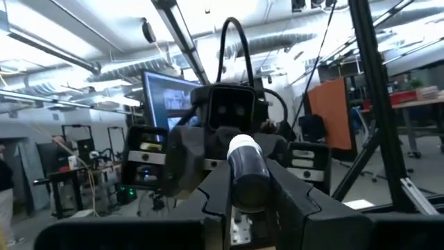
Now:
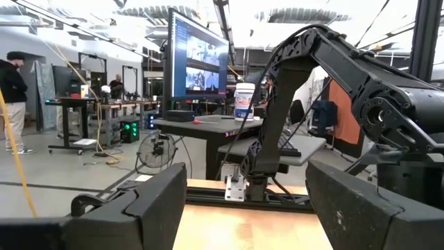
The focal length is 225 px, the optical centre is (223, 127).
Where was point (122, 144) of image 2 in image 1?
[120, 206]
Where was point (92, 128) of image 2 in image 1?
[86, 198]
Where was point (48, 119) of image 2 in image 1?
[39, 200]
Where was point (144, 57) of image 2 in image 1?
[127, 115]
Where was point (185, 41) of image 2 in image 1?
[161, 95]
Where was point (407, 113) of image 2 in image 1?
moved
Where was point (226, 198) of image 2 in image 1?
[232, 242]
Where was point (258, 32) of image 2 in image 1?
[230, 68]
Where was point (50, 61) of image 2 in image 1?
[33, 140]
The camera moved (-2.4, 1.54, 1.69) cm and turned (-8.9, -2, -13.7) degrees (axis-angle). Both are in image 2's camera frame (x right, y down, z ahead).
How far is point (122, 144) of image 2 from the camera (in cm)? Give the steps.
Match in image 1: (120, 206)
Lens distortion: small
With the camera's turn undone = (120, 206) rotated by (8.9, 2, 13.7) degrees = (122, 144)
Disparity in x = 122 − 122 = 0 px, too small to triangulate
Depth by eye ≈ 469.0 cm
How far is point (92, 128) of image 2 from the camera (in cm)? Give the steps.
Match in image 1: (86, 198)
Lens distortion: small
With the camera's turn undone = (86, 198) rotated by (8.9, 2, 13.7) degrees = (91, 129)
Disparity in x = 91 − 92 = -1 px, too small to triangulate
Depth by eye ≈ 439.2 cm
